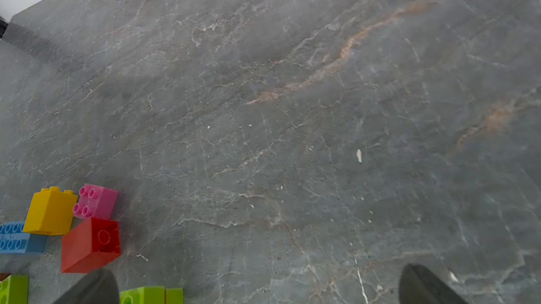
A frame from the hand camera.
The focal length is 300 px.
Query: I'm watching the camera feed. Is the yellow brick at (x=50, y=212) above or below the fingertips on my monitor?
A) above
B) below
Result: A)
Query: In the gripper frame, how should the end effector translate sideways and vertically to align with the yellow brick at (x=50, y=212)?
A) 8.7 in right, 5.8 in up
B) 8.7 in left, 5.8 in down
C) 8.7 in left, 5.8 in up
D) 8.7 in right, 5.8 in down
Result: B)
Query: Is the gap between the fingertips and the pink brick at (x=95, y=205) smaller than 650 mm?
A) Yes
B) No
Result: A)
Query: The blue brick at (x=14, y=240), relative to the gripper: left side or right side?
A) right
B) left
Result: B)
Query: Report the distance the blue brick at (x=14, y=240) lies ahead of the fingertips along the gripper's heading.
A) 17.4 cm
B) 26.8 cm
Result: A)
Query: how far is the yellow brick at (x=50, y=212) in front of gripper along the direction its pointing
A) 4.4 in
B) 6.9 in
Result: B)
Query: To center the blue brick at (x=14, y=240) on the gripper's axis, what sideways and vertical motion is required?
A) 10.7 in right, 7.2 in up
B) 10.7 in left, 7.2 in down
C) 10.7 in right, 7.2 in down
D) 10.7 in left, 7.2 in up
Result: B)
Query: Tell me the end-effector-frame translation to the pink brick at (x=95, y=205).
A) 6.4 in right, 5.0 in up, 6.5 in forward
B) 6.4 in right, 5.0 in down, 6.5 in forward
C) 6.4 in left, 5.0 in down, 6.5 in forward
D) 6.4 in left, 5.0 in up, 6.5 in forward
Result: C)
